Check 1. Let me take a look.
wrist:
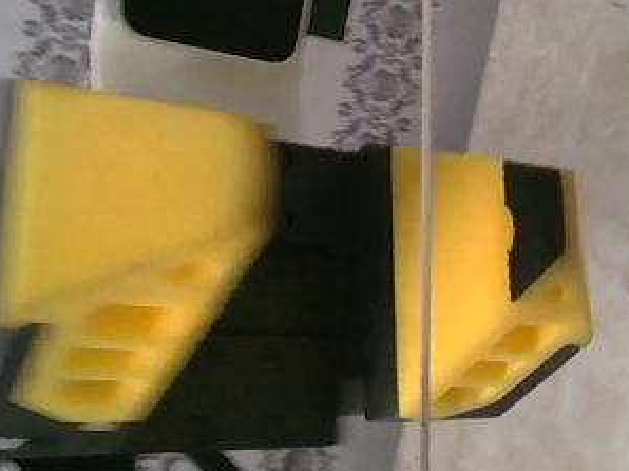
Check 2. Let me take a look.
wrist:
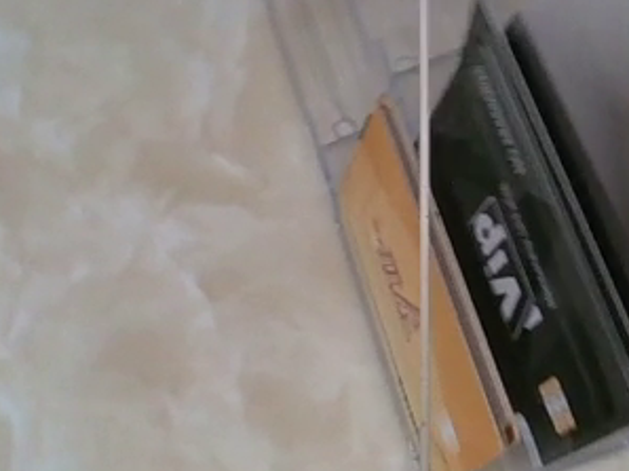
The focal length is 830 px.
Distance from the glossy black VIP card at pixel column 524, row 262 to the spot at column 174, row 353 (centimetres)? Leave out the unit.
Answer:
11.6
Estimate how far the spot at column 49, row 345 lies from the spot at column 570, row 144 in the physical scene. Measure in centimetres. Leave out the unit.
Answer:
16.8
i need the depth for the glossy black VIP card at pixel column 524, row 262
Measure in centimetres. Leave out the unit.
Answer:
17.6
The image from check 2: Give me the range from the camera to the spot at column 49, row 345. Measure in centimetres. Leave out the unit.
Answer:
26.0
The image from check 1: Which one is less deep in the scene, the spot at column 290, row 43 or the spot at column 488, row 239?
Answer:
spot at column 488, row 239
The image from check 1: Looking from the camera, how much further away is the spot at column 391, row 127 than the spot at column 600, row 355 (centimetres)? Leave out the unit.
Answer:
31.3
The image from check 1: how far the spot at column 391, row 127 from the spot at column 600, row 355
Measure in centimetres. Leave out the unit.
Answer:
36.6
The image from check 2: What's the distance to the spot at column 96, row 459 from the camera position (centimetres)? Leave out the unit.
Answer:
24.5
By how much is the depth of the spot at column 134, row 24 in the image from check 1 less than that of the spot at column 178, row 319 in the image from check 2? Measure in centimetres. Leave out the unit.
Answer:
7.2
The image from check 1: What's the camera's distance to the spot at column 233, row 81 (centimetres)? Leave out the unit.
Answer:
19.0
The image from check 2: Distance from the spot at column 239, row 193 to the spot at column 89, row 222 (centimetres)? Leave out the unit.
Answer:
4.9
